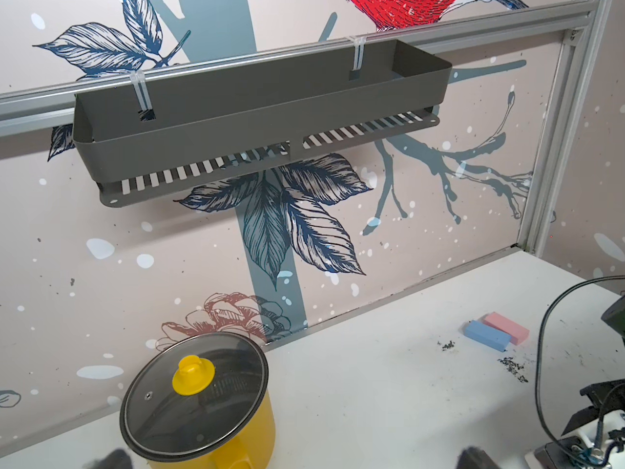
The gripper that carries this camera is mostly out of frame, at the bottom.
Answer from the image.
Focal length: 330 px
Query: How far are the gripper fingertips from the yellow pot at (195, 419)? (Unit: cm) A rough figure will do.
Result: I estimate 29cm.
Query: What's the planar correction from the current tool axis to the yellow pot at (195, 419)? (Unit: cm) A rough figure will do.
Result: The gripper should go 10cm to the left and 20cm down.
